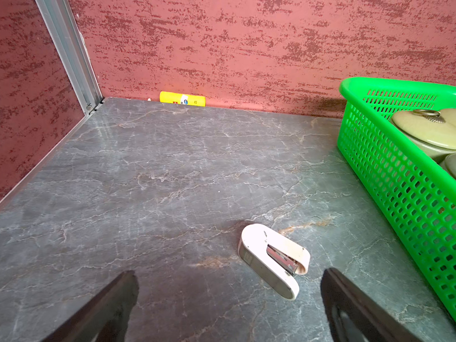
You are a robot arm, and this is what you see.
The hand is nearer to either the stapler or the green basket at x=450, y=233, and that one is the stapler.
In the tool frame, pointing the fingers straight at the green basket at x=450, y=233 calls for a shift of 19.1 cm right and 3.2 cm down.
